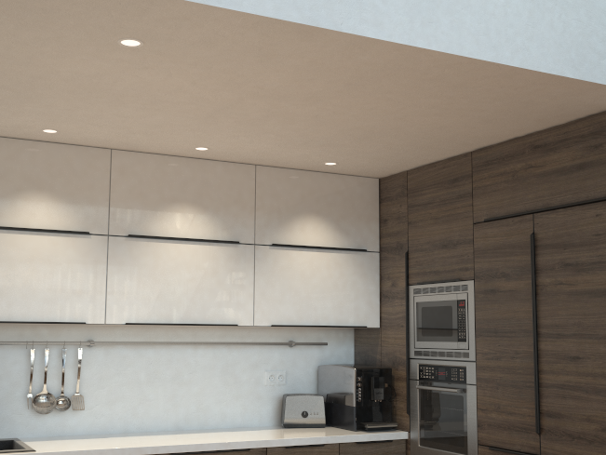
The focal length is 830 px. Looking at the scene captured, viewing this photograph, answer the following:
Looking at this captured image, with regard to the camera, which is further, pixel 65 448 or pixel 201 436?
pixel 201 436

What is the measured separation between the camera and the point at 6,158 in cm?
420

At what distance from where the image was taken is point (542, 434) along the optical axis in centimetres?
387

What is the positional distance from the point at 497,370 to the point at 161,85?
2.19 meters

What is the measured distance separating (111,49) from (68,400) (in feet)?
7.56

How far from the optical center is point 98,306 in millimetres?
4329

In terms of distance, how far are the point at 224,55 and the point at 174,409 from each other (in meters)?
2.52

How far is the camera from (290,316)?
4.85m

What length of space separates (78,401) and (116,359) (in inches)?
12.1

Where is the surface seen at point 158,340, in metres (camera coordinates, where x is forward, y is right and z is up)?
(4.79, -0.84, -0.66)

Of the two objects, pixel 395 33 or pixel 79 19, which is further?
pixel 395 33

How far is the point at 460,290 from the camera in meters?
4.49

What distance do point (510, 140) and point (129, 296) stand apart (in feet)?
7.06

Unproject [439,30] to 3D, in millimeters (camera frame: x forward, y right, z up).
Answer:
(2934, 485, 699)

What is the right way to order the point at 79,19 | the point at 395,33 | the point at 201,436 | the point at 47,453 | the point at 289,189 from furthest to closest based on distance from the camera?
the point at 289,189 → the point at 201,436 → the point at 47,453 → the point at 395,33 → the point at 79,19

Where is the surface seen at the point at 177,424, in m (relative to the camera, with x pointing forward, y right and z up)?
(4.79, -0.73, -1.15)

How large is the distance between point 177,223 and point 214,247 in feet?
0.84

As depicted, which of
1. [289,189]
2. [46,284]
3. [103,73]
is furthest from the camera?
[289,189]

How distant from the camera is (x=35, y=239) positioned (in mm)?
4220

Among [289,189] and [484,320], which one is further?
[289,189]

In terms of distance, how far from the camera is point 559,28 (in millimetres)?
3217

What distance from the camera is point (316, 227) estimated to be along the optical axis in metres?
5.00

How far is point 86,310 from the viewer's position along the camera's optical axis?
4301 millimetres
